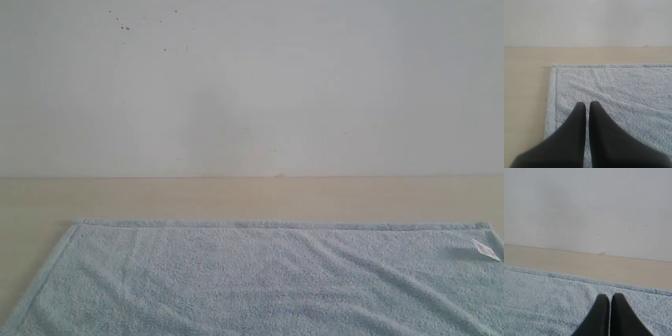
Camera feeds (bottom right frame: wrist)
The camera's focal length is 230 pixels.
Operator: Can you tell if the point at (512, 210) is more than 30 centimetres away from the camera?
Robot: yes
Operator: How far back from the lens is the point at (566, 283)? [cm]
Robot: about 56 centimetres
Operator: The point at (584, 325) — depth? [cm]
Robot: about 9 centimetres
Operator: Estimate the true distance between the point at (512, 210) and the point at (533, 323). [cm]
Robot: about 42 centimetres
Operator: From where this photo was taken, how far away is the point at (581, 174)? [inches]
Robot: about 25 inches
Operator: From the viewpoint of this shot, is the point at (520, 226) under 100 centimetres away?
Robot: yes
